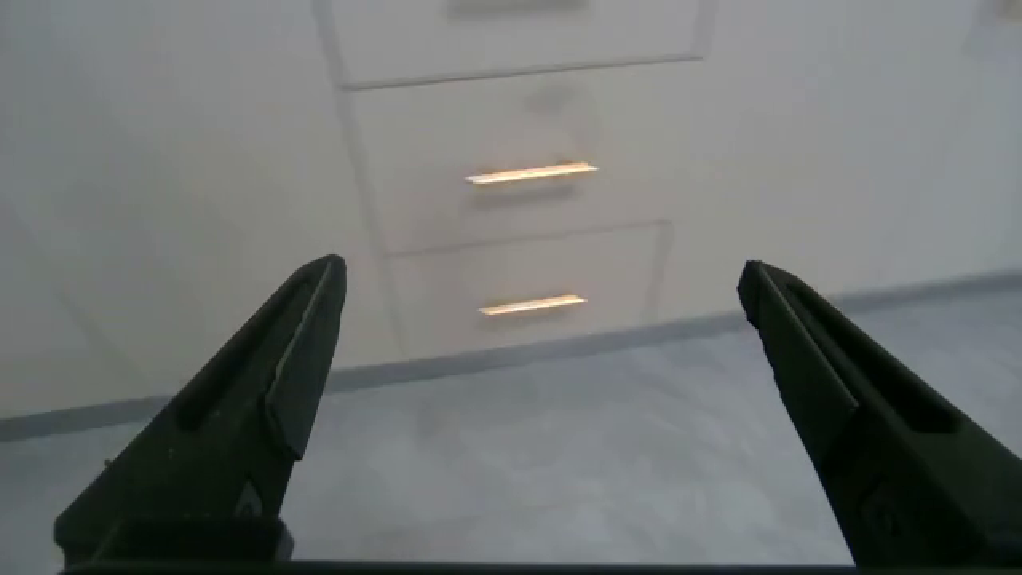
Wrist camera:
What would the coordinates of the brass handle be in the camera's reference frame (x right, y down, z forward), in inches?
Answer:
(3.2, 0.8, 30.2)
